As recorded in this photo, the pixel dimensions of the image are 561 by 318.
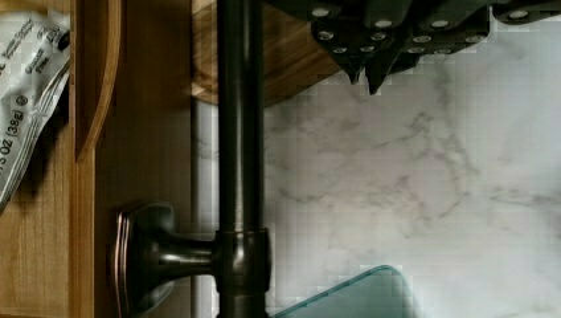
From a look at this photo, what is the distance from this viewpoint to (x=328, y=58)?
0.241m

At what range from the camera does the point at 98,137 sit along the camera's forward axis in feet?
0.548

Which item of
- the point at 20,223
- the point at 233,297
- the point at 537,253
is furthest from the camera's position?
the point at 20,223

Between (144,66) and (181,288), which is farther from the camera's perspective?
(181,288)

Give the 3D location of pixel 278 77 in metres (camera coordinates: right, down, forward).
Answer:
(-0.005, -0.047, 0.250)

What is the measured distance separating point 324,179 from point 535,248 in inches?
4.87

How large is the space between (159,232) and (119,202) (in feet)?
0.072

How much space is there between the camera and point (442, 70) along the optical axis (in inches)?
9.61

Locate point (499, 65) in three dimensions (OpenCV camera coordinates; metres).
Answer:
(0.123, -0.052, 0.238)

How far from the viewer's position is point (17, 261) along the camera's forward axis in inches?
10.44

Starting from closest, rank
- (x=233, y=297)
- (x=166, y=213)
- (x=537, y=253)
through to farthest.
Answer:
(x=233, y=297)
(x=166, y=213)
(x=537, y=253)

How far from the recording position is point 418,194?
0.242 meters

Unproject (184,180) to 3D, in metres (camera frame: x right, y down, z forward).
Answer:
(-0.061, 0.016, 0.244)

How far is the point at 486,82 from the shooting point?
0.239 meters

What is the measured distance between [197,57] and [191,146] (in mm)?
57

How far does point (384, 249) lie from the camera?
244 mm

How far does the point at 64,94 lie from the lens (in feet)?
0.803

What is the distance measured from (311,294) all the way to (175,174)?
0.111 metres

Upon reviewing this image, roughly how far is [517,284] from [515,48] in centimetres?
13.4

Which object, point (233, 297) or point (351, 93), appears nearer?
point (233, 297)

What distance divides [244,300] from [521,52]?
205 mm

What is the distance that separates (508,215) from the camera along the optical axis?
23.2cm
